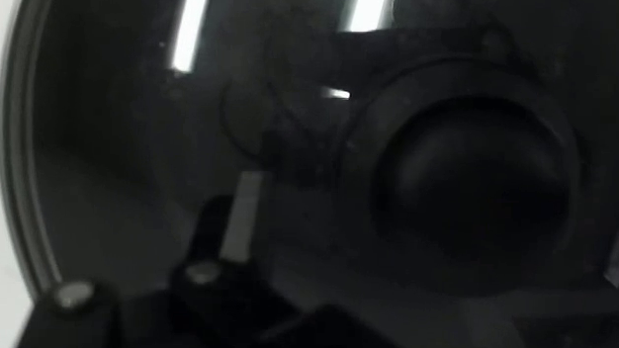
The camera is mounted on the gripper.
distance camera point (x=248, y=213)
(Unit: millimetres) 138 mm
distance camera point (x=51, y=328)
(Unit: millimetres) 105 mm
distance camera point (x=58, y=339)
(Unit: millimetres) 103 mm
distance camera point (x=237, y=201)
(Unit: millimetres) 143 mm
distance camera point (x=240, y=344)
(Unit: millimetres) 103 mm
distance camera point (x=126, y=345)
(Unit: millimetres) 112 mm
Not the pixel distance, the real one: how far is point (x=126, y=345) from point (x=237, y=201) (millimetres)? 40 mm
